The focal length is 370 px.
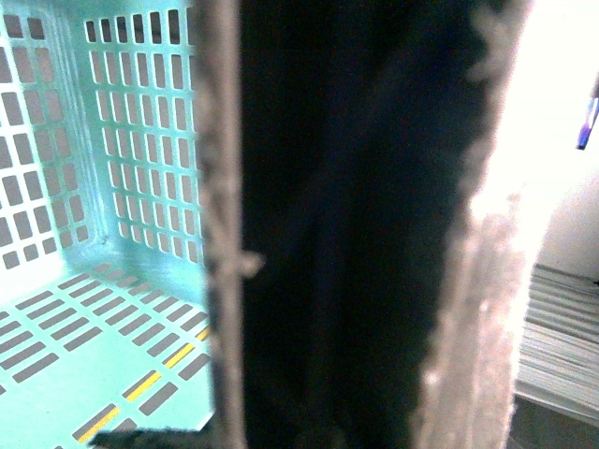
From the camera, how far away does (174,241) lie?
12.22 inches

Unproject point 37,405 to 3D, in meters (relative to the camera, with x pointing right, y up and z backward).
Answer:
(-0.146, -0.098, -0.207)

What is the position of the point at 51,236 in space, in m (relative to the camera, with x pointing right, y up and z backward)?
(-0.197, -0.005, -0.293)

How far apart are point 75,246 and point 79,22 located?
6.75 inches

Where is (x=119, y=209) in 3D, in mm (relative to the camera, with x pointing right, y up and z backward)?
(-154, 18, -318)

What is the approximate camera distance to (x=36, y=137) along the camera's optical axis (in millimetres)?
263

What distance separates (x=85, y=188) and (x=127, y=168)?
4.3 centimetres

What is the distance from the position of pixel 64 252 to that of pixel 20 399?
0.129m

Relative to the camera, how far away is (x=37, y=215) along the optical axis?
11.01 inches

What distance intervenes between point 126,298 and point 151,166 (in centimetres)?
10.4

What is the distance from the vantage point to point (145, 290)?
295 millimetres

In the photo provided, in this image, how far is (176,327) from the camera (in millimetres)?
264

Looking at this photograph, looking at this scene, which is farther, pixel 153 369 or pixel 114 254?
pixel 114 254

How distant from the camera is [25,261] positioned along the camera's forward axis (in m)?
0.280

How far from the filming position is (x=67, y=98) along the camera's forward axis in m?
0.276

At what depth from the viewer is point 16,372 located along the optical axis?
0.224m

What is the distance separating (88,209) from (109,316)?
0.101 metres

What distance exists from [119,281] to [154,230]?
0.162 ft

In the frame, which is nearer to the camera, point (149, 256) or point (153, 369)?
point (153, 369)

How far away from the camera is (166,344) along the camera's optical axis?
24.9cm
